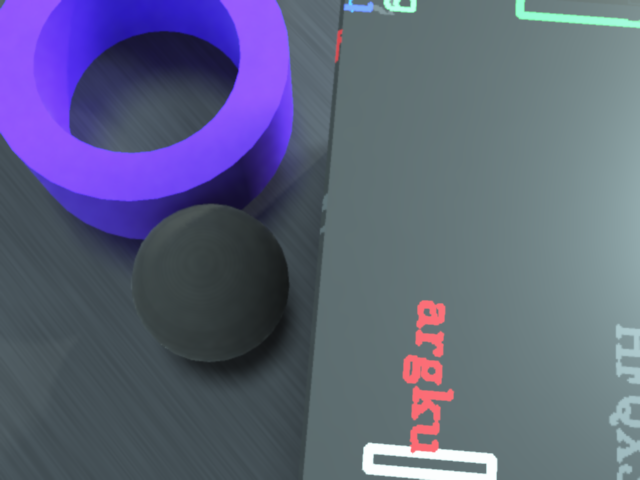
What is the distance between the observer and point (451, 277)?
0.497 ft

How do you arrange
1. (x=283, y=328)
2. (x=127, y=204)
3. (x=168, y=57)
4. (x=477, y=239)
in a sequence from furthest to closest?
(x=168, y=57)
(x=283, y=328)
(x=127, y=204)
(x=477, y=239)

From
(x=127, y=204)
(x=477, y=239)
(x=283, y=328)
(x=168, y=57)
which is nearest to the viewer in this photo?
(x=477, y=239)

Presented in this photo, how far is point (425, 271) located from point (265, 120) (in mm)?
184

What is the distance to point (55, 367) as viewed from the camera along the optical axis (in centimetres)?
34.8

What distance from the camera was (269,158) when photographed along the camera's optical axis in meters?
0.350

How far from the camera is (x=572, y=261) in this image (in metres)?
0.152

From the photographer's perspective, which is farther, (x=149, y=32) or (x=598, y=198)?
(x=149, y=32)

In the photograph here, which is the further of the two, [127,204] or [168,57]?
[168,57]

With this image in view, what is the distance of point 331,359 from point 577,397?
4.0 centimetres

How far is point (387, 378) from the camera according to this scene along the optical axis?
147mm

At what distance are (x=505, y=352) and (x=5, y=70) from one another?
9.74 inches

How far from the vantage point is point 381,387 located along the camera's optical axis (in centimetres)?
14.6

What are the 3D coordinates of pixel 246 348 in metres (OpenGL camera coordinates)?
(-0.026, -0.038, -0.318)

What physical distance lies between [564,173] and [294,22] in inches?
9.98

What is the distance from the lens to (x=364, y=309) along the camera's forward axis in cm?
15.0

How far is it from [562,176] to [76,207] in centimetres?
22.9

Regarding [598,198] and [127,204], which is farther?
[127,204]

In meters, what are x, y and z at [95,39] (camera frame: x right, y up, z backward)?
(-0.093, 0.083, -0.376)

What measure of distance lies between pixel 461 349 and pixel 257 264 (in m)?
0.166

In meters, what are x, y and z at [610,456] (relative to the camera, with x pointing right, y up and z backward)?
(0.046, -0.034, -0.143)

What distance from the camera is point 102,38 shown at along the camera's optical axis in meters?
0.379

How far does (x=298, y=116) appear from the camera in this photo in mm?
378
